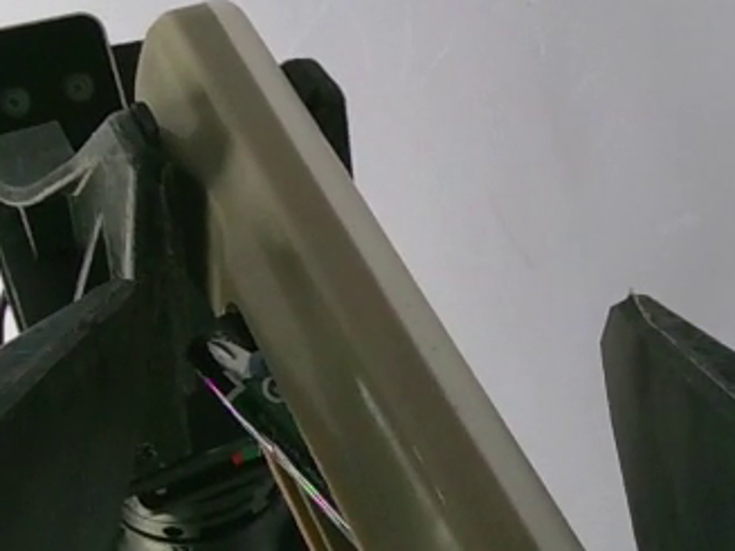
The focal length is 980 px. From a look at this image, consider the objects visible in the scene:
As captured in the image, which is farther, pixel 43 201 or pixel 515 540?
pixel 43 201

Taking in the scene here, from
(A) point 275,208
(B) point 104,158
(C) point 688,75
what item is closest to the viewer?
(A) point 275,208

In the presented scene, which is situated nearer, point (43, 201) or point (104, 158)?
point (104, 158)

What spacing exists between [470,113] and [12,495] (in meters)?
0.61

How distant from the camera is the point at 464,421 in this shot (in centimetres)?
11.7

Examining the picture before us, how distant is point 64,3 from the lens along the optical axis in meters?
0.70

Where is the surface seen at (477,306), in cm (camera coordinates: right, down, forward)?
(8.0, 2.2, 70.7)

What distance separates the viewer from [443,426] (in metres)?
0.12

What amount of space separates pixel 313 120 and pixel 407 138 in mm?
549

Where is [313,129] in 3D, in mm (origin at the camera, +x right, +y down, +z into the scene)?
(-8, -22, 145)

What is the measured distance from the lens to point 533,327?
70.4cm

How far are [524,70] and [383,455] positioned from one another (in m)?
0.59

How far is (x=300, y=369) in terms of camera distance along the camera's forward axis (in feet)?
0.44

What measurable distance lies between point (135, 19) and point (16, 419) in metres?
0.65

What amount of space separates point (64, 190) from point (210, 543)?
122 millimetres

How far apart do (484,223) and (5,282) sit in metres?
0.49

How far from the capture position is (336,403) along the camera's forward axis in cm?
12.7

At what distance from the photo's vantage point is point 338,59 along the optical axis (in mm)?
684

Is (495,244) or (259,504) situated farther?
(495,244)

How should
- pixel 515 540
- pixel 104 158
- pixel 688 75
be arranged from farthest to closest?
pixel 688 75
pixel 104 158
pixel 515 540

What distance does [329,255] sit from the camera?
131 mm

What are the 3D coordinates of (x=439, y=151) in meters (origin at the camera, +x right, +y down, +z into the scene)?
(0.052, -0.089, 0.689)

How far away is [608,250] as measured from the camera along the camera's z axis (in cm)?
68.7
